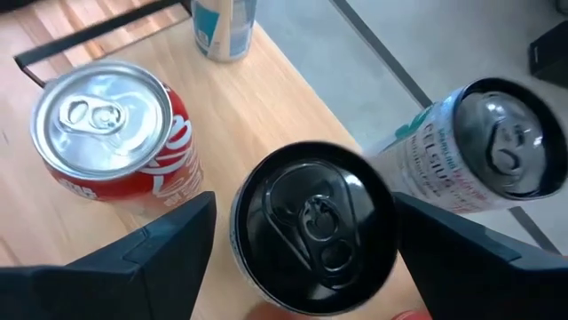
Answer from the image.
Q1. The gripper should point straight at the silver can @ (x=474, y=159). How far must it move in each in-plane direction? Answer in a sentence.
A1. 0.063m right and 0.016m up should do it.

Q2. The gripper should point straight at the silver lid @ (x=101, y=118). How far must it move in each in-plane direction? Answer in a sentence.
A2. 0.087m left and 0.028m up should do it.

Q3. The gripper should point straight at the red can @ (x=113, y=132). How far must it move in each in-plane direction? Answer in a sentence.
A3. 0.081m left and 0.023m up should do it.

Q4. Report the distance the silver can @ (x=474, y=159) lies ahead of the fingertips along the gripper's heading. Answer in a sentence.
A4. The silver can @ (x=474, y=159) is 0.007m ahead.

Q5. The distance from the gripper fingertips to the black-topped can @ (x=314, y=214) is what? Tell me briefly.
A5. About 0.017m from the black-topped can @ (x=314, y=214).

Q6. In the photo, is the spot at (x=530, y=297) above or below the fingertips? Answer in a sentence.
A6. In the photo, the spot at (x=530, y=297) is below the fingertips.

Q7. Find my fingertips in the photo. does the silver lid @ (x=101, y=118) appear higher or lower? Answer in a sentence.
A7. The silver lid @ (x=101, y=118) is higher in the photo.

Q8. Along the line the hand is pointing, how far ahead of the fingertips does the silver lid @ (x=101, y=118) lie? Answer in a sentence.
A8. I'd say 0.023m.

